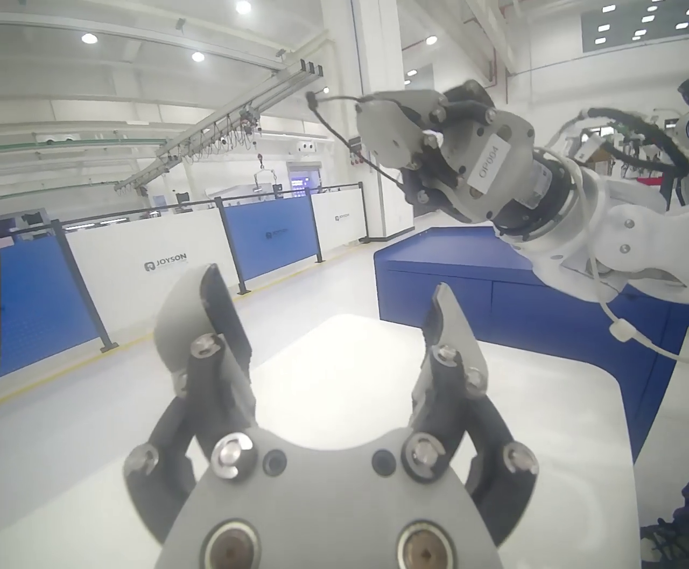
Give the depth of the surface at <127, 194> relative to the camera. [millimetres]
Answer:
4690 millimetres, roughly.
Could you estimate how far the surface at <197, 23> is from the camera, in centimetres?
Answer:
I'd estimate 326.3 centimetres.
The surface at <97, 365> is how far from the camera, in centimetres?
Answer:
About 211.5 centimetres from the camera.
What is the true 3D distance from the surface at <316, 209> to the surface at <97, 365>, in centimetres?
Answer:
Roughly 315.4 centimetres.
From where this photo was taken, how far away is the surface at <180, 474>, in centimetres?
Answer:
Close to 6.6 centimetres.
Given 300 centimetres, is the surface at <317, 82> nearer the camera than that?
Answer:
no
